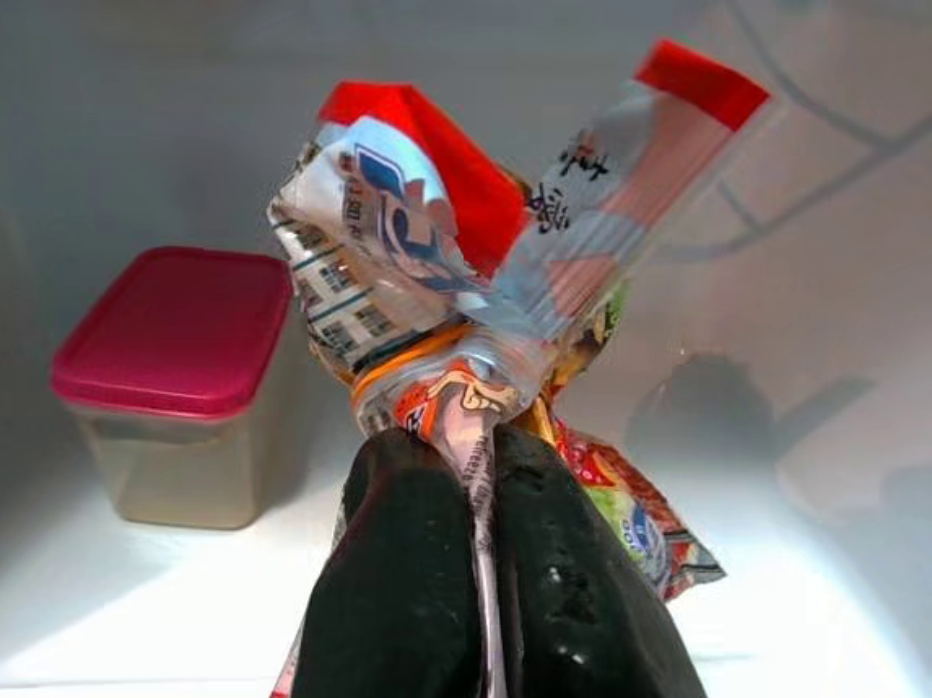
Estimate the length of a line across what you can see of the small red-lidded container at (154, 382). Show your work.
Physical size ≈ 6.4 cm
Opposite edges: (51, 368), (271, 399)
Size in pixels = sqrt((271 - 51)^2 + (399 - 368)^2) = 222 px
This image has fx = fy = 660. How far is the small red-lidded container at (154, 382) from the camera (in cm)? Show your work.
Distance = focal length * physical size / size in pixels = 660 * 6.4 / 222 = 19.0 cm
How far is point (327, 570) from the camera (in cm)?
6.3
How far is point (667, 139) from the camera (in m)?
0.079
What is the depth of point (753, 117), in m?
0.075
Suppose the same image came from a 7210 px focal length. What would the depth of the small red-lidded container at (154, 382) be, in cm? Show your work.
Distance = focal length * physical size / size in pixels = 7210 * 6.4 / 222 = 207.9 cm
